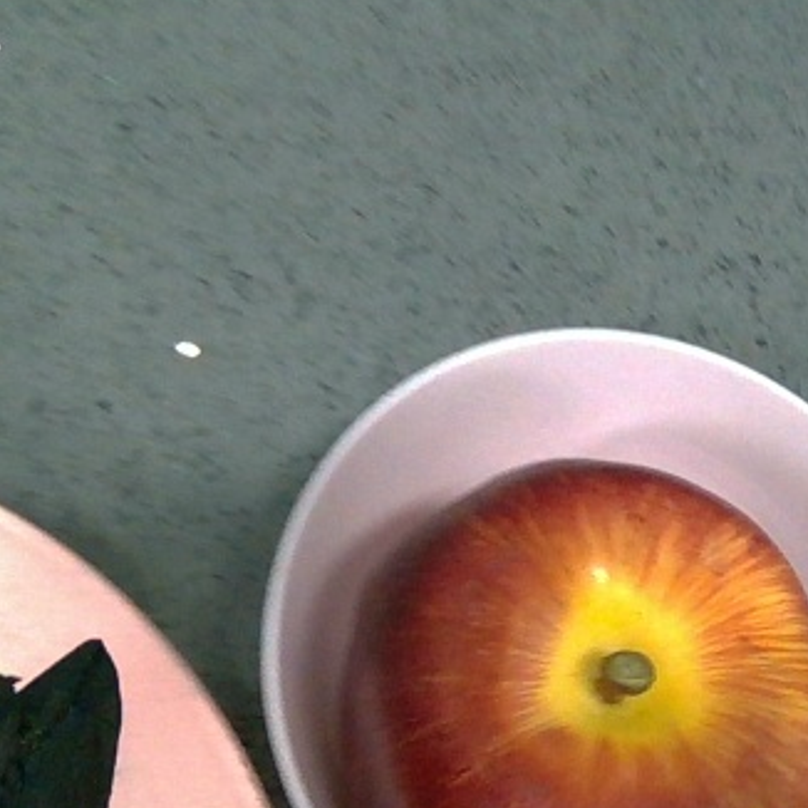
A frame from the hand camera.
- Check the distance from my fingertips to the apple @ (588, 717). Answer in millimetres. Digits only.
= 35
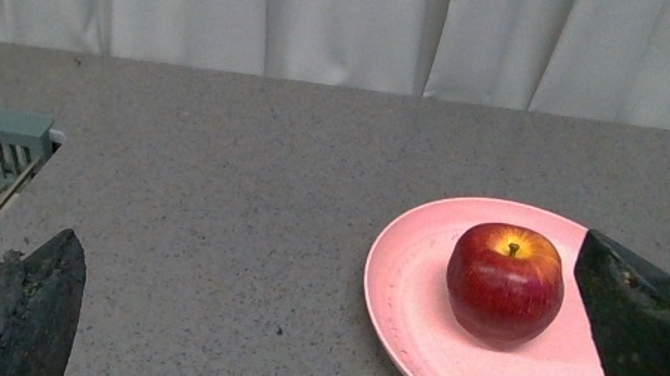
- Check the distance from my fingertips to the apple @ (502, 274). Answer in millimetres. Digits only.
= 326
